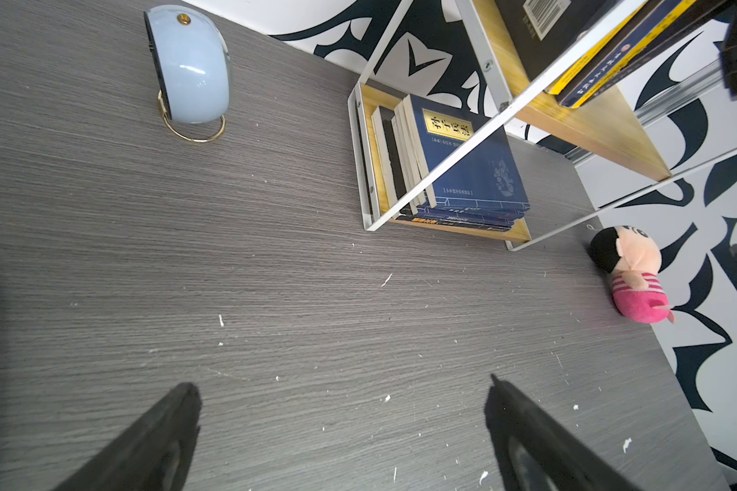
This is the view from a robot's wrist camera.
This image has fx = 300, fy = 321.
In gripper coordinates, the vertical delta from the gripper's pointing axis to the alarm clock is 10.0 cm up.
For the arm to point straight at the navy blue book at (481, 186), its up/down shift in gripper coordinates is 3.3 cm down.
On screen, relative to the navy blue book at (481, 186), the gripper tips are lower.
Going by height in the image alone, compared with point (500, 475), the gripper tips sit higher.
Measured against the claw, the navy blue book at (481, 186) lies right.
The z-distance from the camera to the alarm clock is 23.7 cm.
